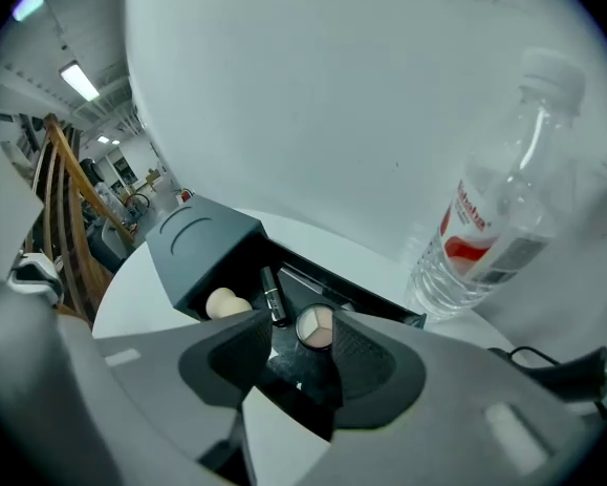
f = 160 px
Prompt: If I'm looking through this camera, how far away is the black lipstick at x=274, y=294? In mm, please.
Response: 186 mm or so.

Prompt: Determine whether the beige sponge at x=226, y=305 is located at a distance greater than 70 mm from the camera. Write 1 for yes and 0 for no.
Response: 1

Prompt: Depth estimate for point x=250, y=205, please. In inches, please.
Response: Depth: 17 in.

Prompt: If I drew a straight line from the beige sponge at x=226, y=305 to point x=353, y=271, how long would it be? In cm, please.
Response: They're about 17 cm apart.

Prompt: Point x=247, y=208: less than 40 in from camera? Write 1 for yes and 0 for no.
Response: 1

